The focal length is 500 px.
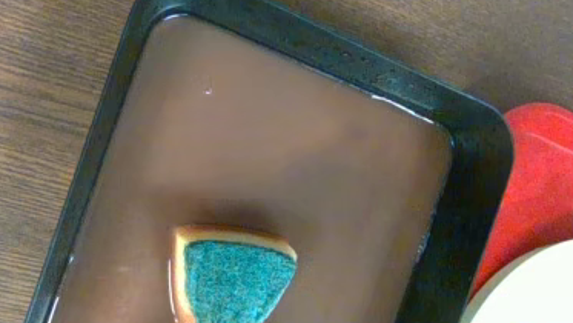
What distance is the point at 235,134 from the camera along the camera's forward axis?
0.237 metres

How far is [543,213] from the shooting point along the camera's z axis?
0.982 ft

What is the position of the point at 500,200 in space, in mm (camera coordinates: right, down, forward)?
(100, 19, 238)

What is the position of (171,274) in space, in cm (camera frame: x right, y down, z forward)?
(-5.4, 5.3, 22.9)

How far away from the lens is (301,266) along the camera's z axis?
0.249 m

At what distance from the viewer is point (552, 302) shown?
0.987 feet

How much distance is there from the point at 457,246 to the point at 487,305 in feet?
0.194

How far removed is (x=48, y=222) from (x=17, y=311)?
42 millimetres

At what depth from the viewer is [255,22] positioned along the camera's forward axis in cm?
22.1

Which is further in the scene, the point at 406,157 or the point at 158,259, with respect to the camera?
the point at 406,157

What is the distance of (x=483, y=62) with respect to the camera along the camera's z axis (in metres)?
0.285

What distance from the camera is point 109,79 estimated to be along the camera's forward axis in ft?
0.626

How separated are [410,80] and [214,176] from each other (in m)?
0.102

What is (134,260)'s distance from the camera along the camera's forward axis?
224 mm

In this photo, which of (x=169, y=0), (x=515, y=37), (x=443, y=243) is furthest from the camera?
(x=515, y=37)

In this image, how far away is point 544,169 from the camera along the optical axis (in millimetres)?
298

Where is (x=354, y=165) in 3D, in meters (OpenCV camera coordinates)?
(0.034, 0.002, 0.257)

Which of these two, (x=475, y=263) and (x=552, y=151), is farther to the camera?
(x=552, y=151)

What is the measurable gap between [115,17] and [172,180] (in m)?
0.077

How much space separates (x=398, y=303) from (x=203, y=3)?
180 millimetres

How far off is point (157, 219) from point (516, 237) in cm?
20.6

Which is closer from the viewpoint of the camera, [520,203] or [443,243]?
[443,243]

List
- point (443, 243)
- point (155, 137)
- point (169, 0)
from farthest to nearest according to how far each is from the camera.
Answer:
point (443, 243), point (155, 137), point (169, 0)
